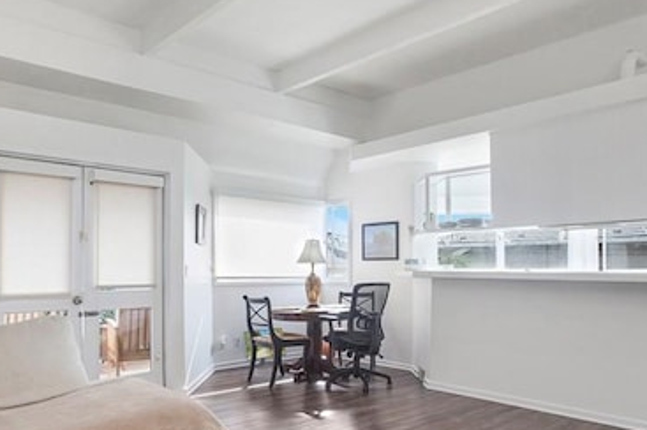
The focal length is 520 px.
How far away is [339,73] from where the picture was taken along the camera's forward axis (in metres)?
5.59

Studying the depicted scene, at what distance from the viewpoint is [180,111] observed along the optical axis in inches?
202

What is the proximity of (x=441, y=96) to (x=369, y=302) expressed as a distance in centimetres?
243

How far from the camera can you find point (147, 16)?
14.0 feet

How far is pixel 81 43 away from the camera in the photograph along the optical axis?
413 cm

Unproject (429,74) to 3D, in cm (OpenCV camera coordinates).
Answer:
(110, -148, 596)

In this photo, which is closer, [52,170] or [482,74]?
[52,170]

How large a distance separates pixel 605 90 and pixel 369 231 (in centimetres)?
295

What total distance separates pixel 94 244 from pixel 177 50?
6.32 ft

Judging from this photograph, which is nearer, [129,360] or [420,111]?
[129,360]

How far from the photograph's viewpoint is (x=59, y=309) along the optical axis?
153 inches

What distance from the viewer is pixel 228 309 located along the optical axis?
6009mm

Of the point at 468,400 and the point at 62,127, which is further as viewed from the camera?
the point at 468,400

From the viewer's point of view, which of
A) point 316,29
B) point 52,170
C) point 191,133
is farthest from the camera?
point 191,133

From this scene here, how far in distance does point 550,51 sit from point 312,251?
9.85 feet

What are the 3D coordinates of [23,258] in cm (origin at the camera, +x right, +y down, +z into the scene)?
(-232, 33, 373)

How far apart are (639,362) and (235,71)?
4244mm

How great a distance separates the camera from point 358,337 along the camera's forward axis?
5.19 metres

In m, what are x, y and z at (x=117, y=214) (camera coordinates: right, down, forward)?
(-1.81, 0.00, 4.34)

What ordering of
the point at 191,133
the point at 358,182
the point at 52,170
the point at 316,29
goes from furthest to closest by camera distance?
the point at 358,182
the point at 191,133
the point at 316,29
the point at 52,170

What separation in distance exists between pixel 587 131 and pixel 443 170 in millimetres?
1680

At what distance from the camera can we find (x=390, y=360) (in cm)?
630

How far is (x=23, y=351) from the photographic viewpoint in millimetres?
2623
